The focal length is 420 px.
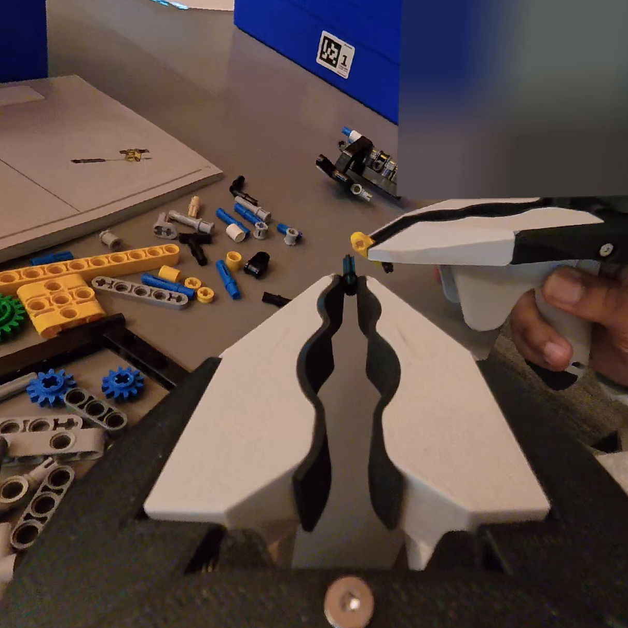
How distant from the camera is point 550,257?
16.9 cm

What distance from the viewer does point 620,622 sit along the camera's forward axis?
0.048 meters

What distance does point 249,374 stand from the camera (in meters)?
0.092

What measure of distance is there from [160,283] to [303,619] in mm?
174

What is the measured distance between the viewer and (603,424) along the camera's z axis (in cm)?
25.0

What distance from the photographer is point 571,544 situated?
0.185ft

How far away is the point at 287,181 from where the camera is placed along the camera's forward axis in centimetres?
30.1

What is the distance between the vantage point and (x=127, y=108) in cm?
29.3

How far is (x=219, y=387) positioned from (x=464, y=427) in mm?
50

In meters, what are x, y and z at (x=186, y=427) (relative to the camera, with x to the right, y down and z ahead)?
(-0.023, 0.021, 0.081)

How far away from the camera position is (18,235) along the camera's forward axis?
19.3cm

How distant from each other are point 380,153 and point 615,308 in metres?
0.195

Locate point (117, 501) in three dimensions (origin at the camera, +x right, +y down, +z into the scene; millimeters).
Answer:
(-30, 29, 69)

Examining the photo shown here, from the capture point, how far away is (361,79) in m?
0.431

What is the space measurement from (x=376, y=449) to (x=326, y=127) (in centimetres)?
35.7

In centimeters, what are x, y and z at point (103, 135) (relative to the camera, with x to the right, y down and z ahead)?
(-12.4, -10.7, 26.6)
